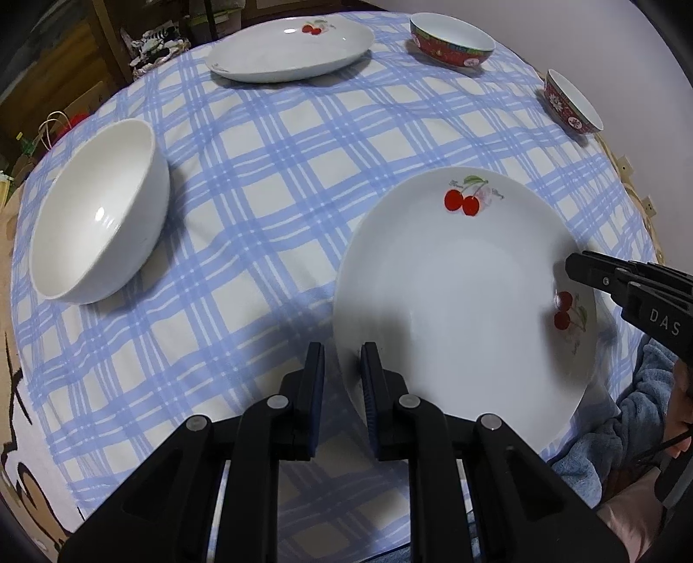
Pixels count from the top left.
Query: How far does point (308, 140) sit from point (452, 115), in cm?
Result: 13.6 centimeters.
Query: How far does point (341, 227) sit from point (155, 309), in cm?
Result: 13.4 centimeters.
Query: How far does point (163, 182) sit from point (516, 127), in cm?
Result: 31.8 centimeters.
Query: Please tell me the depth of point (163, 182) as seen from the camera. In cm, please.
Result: 12.7 centimeters.
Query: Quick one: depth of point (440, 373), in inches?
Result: 5.5 inches.
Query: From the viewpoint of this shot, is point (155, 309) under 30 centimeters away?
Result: Yes.
